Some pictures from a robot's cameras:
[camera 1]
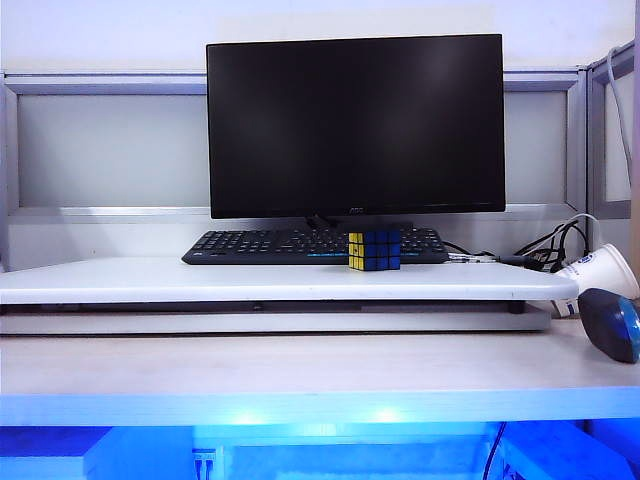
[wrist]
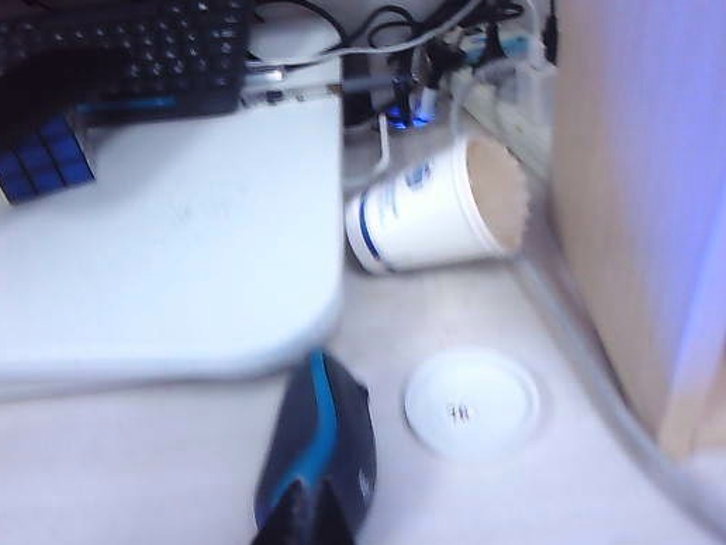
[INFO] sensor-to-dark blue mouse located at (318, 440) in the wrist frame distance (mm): 273
